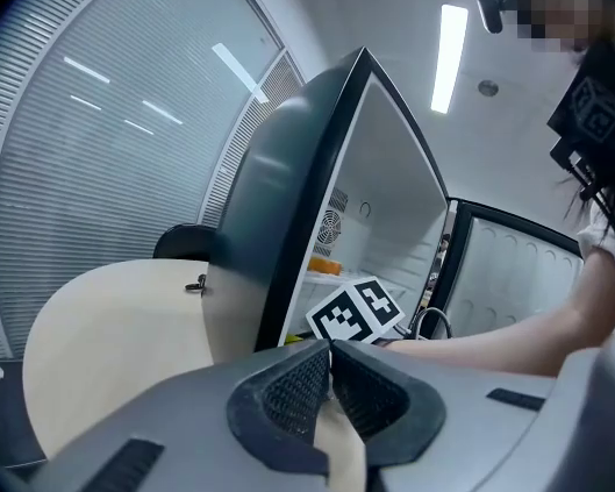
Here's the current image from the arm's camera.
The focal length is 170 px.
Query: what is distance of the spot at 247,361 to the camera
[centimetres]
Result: ~7.7 centimetres.
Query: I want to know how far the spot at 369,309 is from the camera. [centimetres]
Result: ~16.7 centimetres.
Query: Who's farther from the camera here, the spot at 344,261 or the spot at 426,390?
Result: The spot at 344,261.
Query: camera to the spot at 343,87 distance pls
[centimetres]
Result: ~12.2 centimetres.
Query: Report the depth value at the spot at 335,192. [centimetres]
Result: ~39.7 centimetres.
